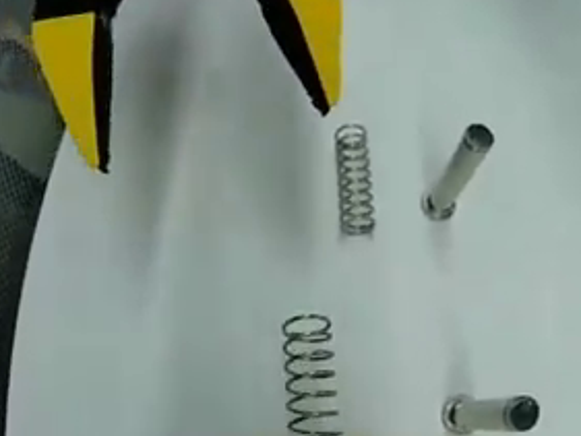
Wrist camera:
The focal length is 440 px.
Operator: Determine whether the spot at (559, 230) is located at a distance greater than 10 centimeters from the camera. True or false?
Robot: true
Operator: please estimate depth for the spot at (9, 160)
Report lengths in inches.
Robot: Approximately 9.1 inches.
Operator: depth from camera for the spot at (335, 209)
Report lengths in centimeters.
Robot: It's 20.0 centimeters away.
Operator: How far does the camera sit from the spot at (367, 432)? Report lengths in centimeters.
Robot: I'd estimate 15.6 centimeters.
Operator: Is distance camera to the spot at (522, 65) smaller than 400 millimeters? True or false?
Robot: true
